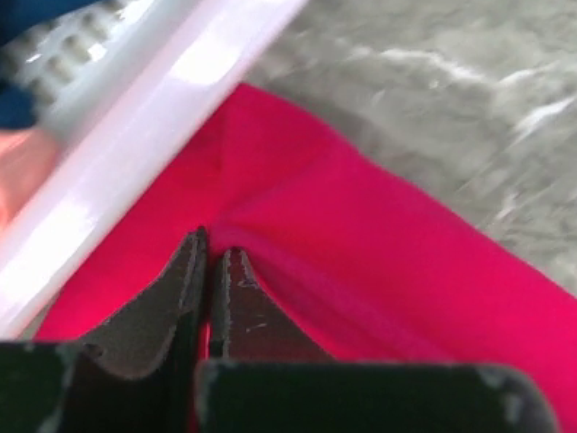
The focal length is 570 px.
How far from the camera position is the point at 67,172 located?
0.316ft

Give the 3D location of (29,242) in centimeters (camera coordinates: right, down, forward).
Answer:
(-4.6, 0.5, 9.9)

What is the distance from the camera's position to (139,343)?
79 millimetres

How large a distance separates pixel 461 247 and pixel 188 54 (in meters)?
0.114

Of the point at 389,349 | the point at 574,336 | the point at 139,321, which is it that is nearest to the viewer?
the point at 139,321

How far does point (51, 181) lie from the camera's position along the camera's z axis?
9.8 cm

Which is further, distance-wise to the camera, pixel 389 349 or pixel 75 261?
pixel 389 349

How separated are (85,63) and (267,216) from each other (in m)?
0.090

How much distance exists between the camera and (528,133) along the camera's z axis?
0.664ft

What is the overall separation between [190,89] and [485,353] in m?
0.125

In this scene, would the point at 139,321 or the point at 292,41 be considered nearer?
the point at 139,321

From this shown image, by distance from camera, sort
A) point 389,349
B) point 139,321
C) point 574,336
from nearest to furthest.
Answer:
point 139,321 < point 389,349 < point 574,336

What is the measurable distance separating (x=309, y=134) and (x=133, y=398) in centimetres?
13.0

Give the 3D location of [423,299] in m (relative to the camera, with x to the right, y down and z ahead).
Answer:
(0.037, 0.023, 0.164)

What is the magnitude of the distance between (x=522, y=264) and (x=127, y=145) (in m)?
0.144

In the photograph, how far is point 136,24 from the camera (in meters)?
0.186

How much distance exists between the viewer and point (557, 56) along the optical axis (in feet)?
0.648

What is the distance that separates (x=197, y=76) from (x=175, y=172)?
6.5 centimetres

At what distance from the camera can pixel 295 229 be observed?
0.500ft

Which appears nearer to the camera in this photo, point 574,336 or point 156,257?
point 156,257

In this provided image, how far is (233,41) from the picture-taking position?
0.303ft

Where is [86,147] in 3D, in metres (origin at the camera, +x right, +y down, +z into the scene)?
(-0.035, -0.012, 0.096)

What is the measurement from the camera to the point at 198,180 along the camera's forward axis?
6.11 inches
